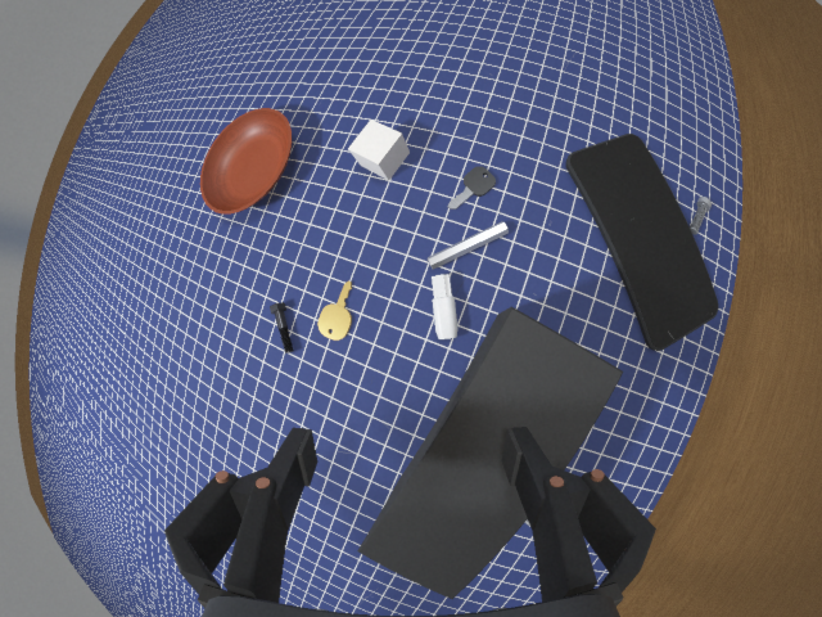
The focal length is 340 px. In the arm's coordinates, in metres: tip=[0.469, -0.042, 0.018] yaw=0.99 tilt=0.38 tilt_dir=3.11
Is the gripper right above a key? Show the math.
Key: pixel (337, 316)
Spot straight below the gripper: (440, 395)
Error right in the picture ≈ -0.076 m
Error up in the picture ≈ 0.055 m
Picture right, in the arm's axes = (cos(yaw), sin(yaw)) = (cos(0.99), sin(0.99)) = (0.549, 0.836)
Picture up, in the arm's axes = (-sin(yaw), cos(yaw)) = (-0.836, 0.549)
Move = error right × picture right + error up × picture up = -0.076 × (0.549, 0.836) + 0.055 × (-0.836, 0.549) = (-0.088, -0.033) m
Target = tip + move = (0.469, -0.042) + (-0.088, -0.033) = (0.381, -0.075) m
Length of the move = √((-0.088)² + (-0.033)²) = 0.094 m
Lined up (within 0.02 m)? 0.094 ≥ 0.02, so no
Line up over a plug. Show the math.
Plug: pixel (443, 307)
Spot straight below the gripper: (440, 395)
Error right in the picture ≈ 0.003 m
Error up in the picture ≈ 0.061 m
Picture right, in the arm's axes = (cos(yaw), sin(yaw)) = (cos(0.99), sin(0.99)) = (0.549, 0.836)
Picture up, in the arm's axes = (-sin(yaw), cos(yaw)) = (-0.836, 0.549)
Move = error right × picture right + error up × picture up = 0.003 × (0.549, 0.836) + 0.061 × (-0.836, 0.549) = (-0.049, 0.036) m
Target = tip + move = (0.469, -0.042) + (-0.049, 0.036) = (0.420, -0.006) m
Length of the move = √((-0.049)² + 0.036²) = 0.061 m
Lined up to begin with (within 0.02 m)? 0.061 ≥ 0.02, so no
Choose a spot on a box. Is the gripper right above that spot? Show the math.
Box: pixel (468, 451)
Spot straight below the gripper: (440, 395)
Error right in the picture ≈ 0.023 m
Error up in the picture ≈ -0.004 m
Picture right, in the arm's axes = (cos(yaw), sin(yaw)) = (cos(0.99), sin(0.99)) = (0.549, 0.836)
Picture up, in the arm's axes = (-sin(yaw), cos(yaw)) = (-0.836, 0.549)
Move = error right × picture right + error up × picture up = 0.023 × (0.549, 0.836) + (-0.004) × (-0.836, 0.549) = (0.016, 0.017) m
Target = tip + move = (0.469, -0.042) + (0.016, 0.017) = (0.485, -0.025) m
Length of the move = √(0.016² + 0.017²) = 0.023 m
Lined up (within 0.02 m)? 0.023 ≥ 0.02, so no
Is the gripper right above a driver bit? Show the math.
Driver bit: pixel (468, 244)
Spot straight below the gripper: (440, 395)
Error right in the picture ≈ 0.020 m
Error up in the picture ≈ 0.103 m
Picture right, in the arm's axes = (cos(yaw), sin(yaw)) = (cos(0.99), sin(0.99)) = (0.549, 0.836)
Picture up, in the arm's axes = (-sin(yaw), cos(yaw)) = (-0.836, 0.549)
Move = error right × picture right + error up × picture up = 0.020 × (0.549, 0.836) + 0.103 × (-0.836, 0.549) = (-0.075, 0.073) m
Target = tip + move = (0.469, -0.042) + (-0.075, 0.073) = (0.394, 0.031) m
Length of the move = √((-0.075)² + 0.073²) = 0.105 m
Lined up (within 0.02 m)? 0.105 ≥ 0.02, so no
